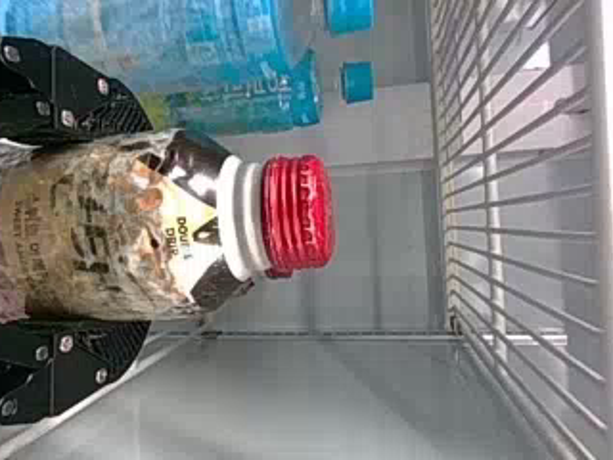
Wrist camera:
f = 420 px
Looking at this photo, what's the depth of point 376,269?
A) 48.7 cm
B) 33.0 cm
A)
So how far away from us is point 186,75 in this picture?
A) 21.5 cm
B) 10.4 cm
A)
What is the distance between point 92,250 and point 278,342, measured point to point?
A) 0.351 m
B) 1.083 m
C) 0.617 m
A)
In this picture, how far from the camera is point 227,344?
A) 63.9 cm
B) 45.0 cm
B)
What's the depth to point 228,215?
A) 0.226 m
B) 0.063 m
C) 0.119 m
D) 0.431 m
C)
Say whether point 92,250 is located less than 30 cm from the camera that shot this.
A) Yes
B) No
A)
